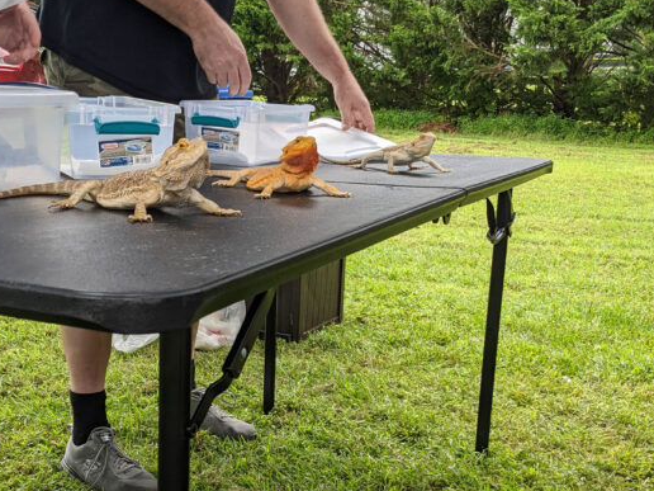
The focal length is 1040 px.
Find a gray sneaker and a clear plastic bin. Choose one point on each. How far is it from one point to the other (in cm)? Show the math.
Gray sneaker: at (108, 467), depth ≈ 254.8 cm
Clear plastic bin: at (245, 128), depth ≈ 223.6 cm
Offset across the image ≈ 84.2 cm
Depth offset = 254.8 - 223.6 = 31.2 cm
Straight-line distance = sqrt(offset across the image^2 + depth offset^2) = sqrt(84.2^2 + 31.2^2) = 89.8 cm
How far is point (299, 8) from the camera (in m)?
2.801
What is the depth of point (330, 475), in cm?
268.1
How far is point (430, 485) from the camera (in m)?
2.655
